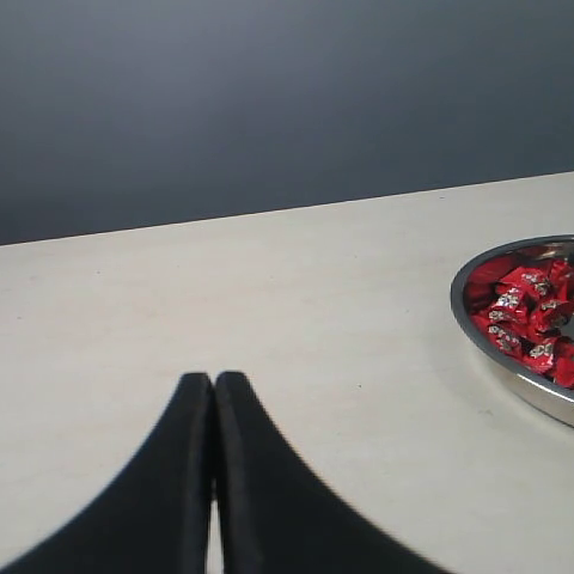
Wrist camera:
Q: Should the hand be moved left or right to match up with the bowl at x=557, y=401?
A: right
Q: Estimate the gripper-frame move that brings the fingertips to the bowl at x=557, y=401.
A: right by 210 mm, then down by 133 mm, then forward by 204 mm
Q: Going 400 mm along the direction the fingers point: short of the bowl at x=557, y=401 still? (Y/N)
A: N
